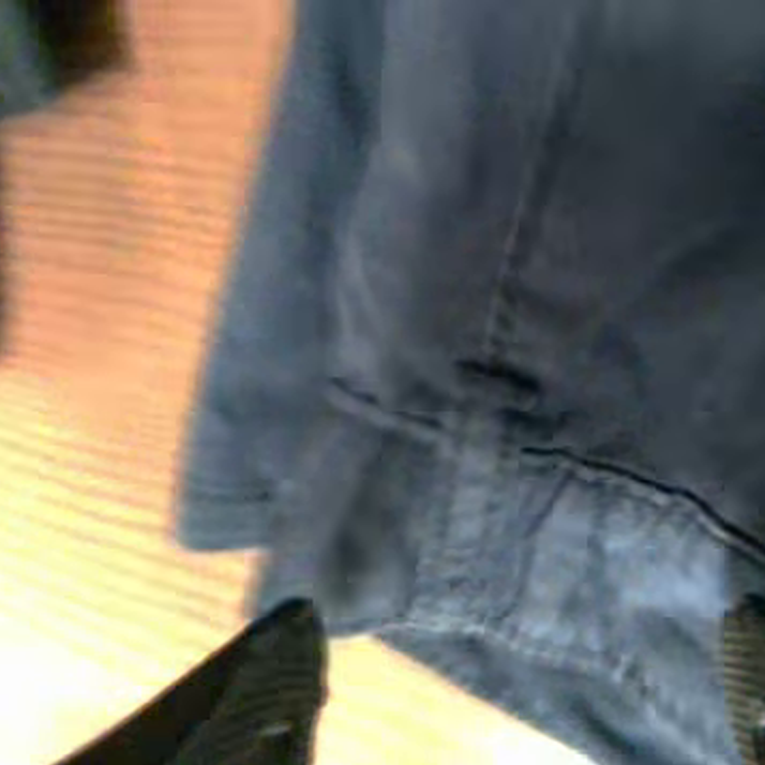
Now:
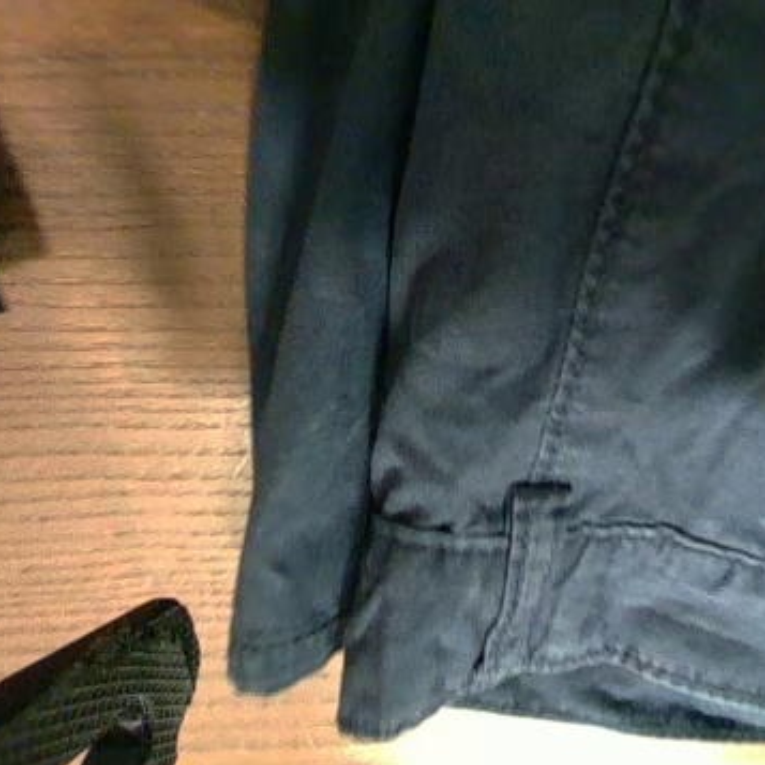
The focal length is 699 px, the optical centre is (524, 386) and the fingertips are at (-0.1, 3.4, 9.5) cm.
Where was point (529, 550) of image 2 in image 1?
[464, 454]
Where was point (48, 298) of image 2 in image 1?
[124, 111]
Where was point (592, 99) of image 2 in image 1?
out of view
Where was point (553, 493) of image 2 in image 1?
[505, 387]
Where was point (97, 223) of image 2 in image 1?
[169, 35]
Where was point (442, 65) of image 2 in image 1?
out of view
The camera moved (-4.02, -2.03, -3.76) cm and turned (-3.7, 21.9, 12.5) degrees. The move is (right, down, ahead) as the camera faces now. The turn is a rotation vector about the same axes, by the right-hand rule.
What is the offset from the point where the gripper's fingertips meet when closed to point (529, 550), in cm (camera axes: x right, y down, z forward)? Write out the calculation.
Same point in image 1: (464, 454)
Lens distortion: small
Corrected for the turn = (464, 454) rotated by (3.7, -21.9, -12.5) degrees = (188, 457)
Shift in x = 188 - 529 = -341 px
Pixels from centre = 188 - 524 = -336 px
Depth = (focal length × move right - pixels from centre × move ahead) / shift = (699 × (-4.02) - (-336) × (-3.76)) / (-341) = (-2809.98 - 1263.36) / (-341) = -4073.34 / (-341) = 11.9 cm
Right of the camera = (x - centre x) × depth / focal length = (529 - 524) × 11.9 / 699 = 0.1 cm
Down from the camera = (y - centre y) × depth / focal length = (550 - 386) × 11.9 / 699 = 2.8 cm
Offset = (right, down, depth) - fingertips = (0.1, 2.8, 11.9) - (-0.1, 3.4, 9.5) = (0.2, -0.6, 2.4) cm
Is that point where the fingertips would close? no
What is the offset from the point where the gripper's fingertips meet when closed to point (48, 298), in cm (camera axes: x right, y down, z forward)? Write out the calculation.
Same point in image 1: (124, 111)
Lens distortion: small
Corrected for the turn = (124, 111) rotated by (3.7, -21.9, -12.5) degrees = (-479, 100)
Shift in x = -479 - 48 = -527 px
Pixels from centre = -479 - 524 = -1003 px
Depth = (focal length × move right - pixels from centre × move ahead) / shift = (699 × (-4.02) - (-1003) × (-3.76)) / (-527) = (-2809.98 - 3771.28) / (-527) = -6581.26 / (-527) = 12.5 cm
Right of the camera = (x - centre x) × depth / focal length = (48 - 524) × 12.5 / 699 = -8.5 cm
Down from the camera = (y - centre y) × depth / focal length = (298 - 386) × 12.5 / 699 = -1.6 cm
Offset = (right, down, depth) - fingertips = (-8.5, -1.6, 12.5) - (-0.1, 3.4, 9.5) = (-8.4, -5.0, 3.0) cm
Is that point where the fingertips would close? no
